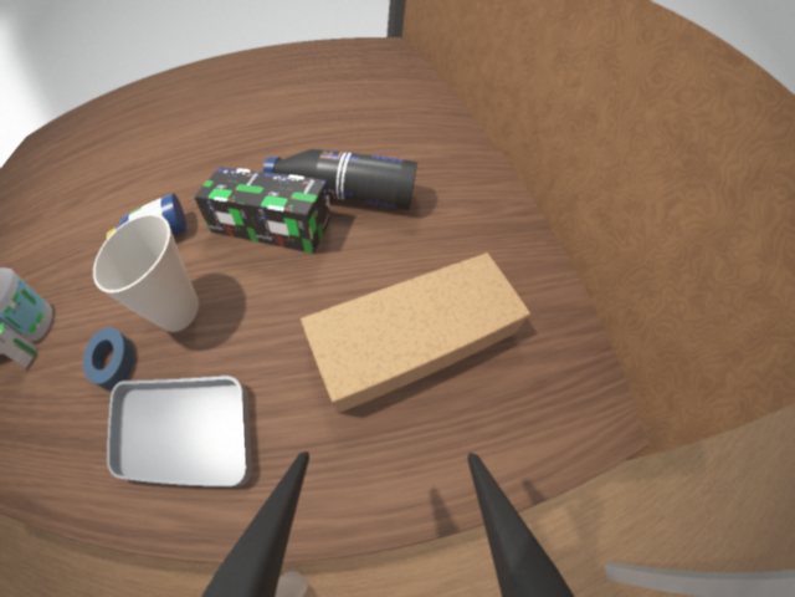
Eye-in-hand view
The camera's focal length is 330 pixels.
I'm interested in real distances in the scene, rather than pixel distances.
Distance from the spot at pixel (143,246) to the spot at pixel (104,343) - 111 millimeters
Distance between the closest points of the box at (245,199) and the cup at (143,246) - 66 millimeters
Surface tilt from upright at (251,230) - 0°
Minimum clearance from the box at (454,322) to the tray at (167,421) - 65 millimeters
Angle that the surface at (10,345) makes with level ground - 90°
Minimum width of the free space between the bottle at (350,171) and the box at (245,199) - 15 millimeters
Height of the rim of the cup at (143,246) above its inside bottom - 89 millimeters
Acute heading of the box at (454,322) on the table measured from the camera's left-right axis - 25°
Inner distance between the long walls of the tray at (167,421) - 83 millimeters
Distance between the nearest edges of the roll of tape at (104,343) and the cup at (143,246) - 35 millimeters
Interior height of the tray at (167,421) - 14 millimeters
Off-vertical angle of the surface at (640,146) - 0°
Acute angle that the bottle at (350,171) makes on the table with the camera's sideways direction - 9°
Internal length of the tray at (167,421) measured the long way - 135 millimeters
